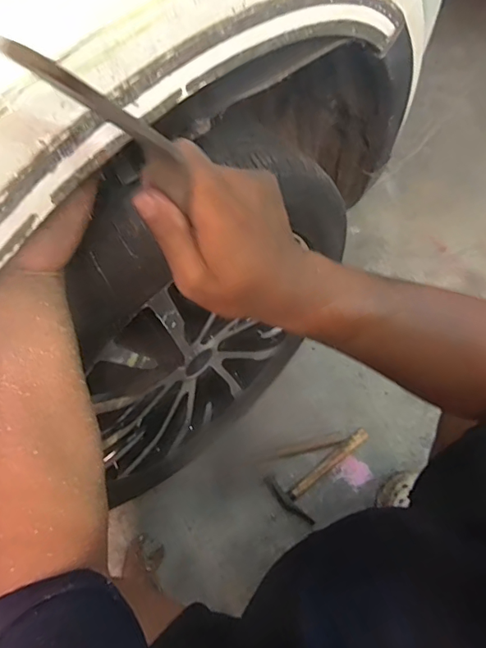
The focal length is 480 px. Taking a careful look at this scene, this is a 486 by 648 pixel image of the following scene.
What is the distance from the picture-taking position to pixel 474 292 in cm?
116.6

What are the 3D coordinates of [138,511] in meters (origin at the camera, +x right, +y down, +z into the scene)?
(-0.200, 0.359, 0.919)

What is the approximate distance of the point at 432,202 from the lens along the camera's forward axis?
1.33 metres

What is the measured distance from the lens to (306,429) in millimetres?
984

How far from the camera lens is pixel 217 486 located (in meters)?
0.92

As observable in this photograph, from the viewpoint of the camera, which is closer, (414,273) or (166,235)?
(166,235)

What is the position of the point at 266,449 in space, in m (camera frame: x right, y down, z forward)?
(0.046, 0.248, 0.951)

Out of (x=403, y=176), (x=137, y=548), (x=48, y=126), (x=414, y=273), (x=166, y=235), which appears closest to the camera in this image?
(x=48, y=126)

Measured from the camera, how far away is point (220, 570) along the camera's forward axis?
34.09 inches

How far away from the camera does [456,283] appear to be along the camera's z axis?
3.884ft

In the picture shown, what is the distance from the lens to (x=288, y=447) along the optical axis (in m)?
0.97

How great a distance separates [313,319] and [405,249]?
982 millimetres

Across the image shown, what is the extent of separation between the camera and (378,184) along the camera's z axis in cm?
134.4

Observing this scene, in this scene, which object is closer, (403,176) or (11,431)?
(11,431)

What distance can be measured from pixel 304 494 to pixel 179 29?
82.1 centimetres

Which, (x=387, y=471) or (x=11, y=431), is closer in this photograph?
(x=11, y=431)

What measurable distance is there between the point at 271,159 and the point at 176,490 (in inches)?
25.84

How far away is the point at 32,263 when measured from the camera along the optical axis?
31.8 cm

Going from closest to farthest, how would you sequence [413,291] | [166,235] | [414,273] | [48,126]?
1. [48,126]
2. [166,235]
3. [413,291]
4. [414,273]

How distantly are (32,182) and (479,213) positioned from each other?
4.288ft

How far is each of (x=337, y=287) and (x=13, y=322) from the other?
0.23 metres

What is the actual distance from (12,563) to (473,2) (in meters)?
2.04

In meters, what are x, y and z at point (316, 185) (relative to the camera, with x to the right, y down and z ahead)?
(0.093, -0.174, 0.606)
